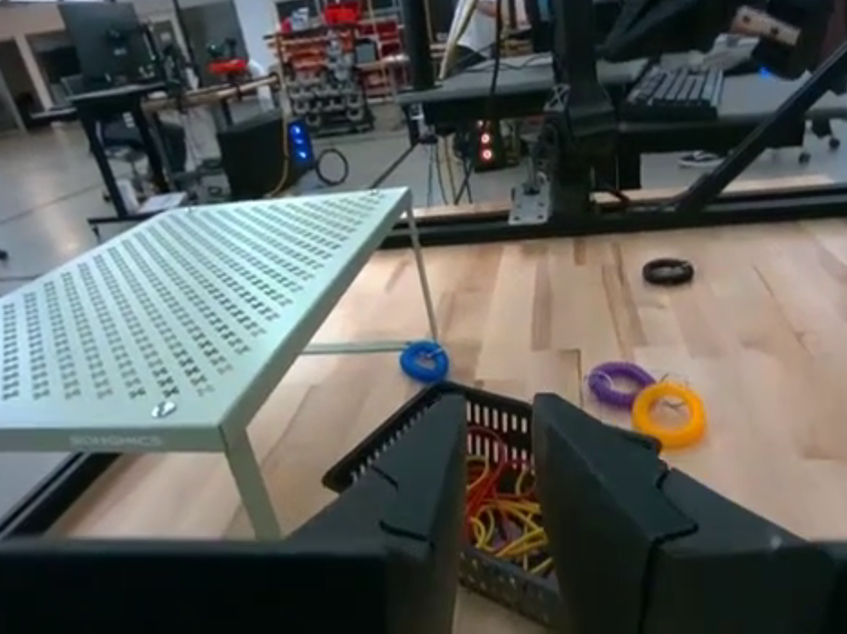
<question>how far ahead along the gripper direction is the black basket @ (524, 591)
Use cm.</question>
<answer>Around 11.6 cm to go.</answer>
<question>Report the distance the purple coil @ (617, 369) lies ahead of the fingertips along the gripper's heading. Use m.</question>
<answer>Approx. 0.327 m.</answer>
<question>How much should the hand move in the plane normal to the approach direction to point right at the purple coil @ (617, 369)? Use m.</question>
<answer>The sideways and vertical offset from the gripper's axis to the purple coil @ (617, 369) is 0.124 m right and 0.147 m down.</answer>
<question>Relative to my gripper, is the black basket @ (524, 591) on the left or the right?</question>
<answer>Right!</answer>
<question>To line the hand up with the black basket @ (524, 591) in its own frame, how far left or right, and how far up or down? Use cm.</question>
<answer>The gripper should go 2.6 cm right and 16.1 cm down.</answer>
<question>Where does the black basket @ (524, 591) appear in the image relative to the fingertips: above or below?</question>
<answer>The black basket @ (524, 591) appears below the fingertips in the image.</answer>
